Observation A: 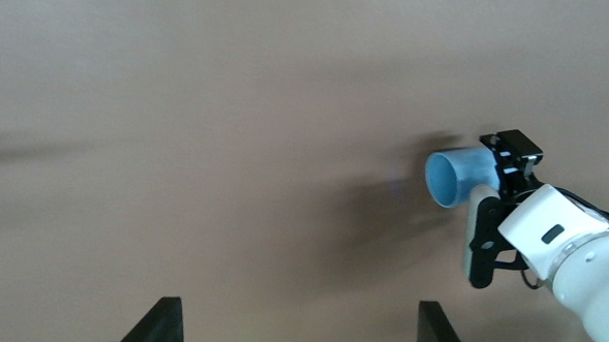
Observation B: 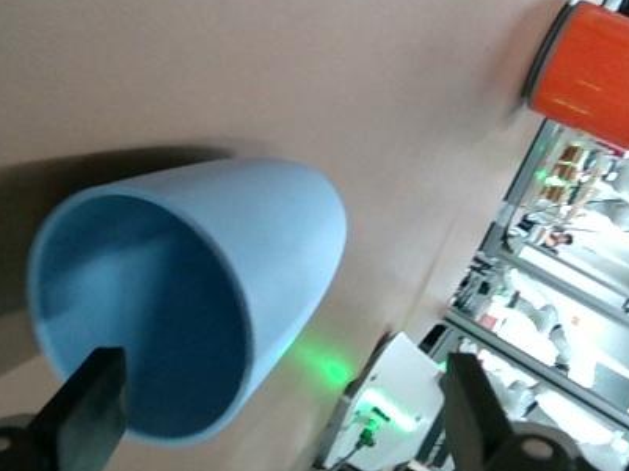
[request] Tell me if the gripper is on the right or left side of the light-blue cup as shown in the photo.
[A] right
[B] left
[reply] [A]
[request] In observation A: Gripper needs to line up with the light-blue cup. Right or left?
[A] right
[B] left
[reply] [A]
